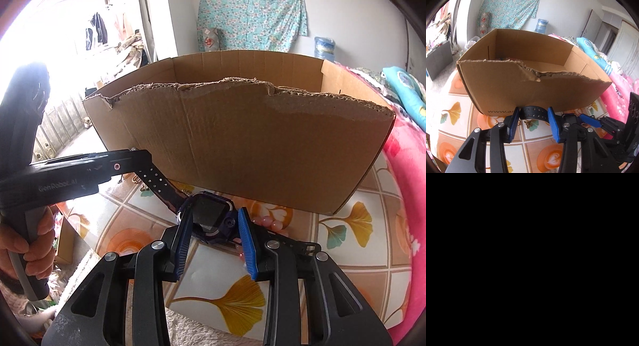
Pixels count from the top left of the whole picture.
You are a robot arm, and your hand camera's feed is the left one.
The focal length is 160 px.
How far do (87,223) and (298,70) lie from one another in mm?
400

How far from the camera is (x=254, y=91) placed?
8.1cm

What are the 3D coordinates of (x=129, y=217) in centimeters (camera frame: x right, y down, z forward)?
(-9.8, 4.7, 15.8)

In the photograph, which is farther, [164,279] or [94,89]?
[94,89]

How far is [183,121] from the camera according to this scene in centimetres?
11.5

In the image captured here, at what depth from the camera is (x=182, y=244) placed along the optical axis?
0.081m

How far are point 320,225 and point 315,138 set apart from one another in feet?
0.295

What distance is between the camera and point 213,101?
0.095 m

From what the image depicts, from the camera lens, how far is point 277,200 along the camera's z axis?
5.80 inches

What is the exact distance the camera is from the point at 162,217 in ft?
0.511

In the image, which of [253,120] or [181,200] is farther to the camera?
[181,200]

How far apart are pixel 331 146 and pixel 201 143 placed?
0.320 feet

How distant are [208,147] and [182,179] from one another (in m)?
0.065

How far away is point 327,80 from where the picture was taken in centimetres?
19.1

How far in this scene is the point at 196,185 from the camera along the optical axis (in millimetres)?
180

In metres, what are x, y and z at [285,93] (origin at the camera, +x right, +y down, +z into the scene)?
(0.037, -0.044, 0.074)

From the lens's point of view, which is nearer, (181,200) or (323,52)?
(181,200)

